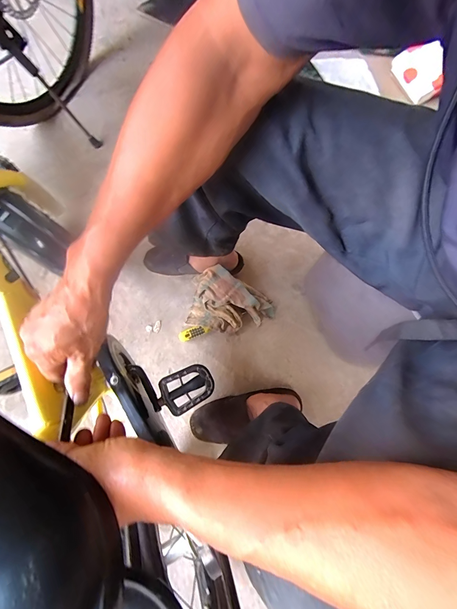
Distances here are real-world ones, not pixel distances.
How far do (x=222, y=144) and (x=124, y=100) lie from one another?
93.8 cm

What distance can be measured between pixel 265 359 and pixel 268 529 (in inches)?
21.83

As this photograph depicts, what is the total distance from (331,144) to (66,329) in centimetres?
32.0

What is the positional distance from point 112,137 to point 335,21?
0.883m

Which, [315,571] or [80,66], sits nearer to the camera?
[315,571]

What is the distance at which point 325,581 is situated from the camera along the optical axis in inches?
5.93

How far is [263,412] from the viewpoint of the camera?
1.802 ft

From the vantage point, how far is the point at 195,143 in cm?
23.6

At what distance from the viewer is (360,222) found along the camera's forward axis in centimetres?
35.6

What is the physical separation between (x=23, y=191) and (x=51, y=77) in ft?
2.770

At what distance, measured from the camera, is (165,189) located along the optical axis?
0.254m

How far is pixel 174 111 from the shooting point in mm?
214

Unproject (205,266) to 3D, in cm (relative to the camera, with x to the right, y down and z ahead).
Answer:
(-5.5, -9.3, 69.6)

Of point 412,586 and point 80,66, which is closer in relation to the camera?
point 412,586

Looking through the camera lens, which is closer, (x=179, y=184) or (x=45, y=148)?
(x=179, y=184)

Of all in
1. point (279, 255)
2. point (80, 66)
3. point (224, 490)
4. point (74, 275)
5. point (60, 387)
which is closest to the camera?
point (224, 490)

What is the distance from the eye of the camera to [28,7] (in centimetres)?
66.5

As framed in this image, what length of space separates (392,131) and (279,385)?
1.812 feet

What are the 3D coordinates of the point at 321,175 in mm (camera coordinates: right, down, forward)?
(102, -142, 311)

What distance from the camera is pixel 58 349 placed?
0.874ft

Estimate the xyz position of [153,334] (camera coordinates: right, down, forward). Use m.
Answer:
(-0.188, 0.076, 0.711)

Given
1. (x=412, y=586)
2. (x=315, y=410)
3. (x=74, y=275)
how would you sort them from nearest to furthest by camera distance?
(x=412, y=586)
(x=74, y=275)
(x=315, y=410)

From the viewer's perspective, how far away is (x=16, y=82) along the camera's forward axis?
82.5 cm
